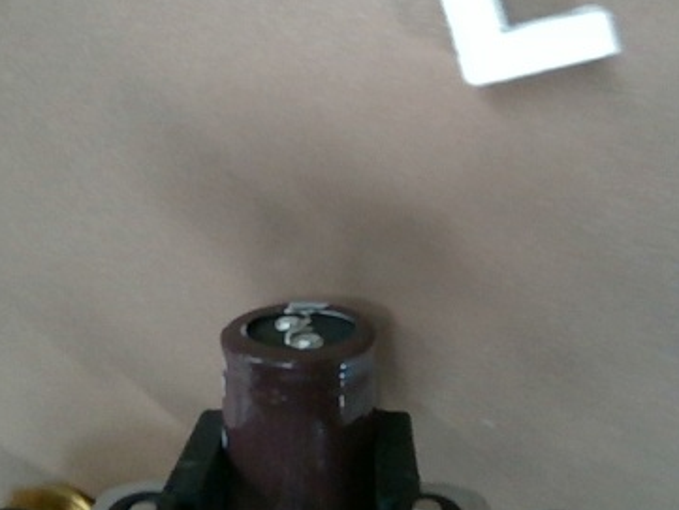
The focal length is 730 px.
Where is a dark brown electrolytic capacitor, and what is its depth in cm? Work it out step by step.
Location: (298, 356)
Edges: (234, 475), (373, 472)
Size in the image = sqrt((373 - 234)**2 + (475 - 472)**2) = 139 px
Real size ~ 2.6 cm
Depth = focal length * real size / size in the image = 730 * 2.6 / 139 = 13.7 cm
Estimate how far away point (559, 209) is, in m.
0.153
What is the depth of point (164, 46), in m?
0.157
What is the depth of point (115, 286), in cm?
17.1
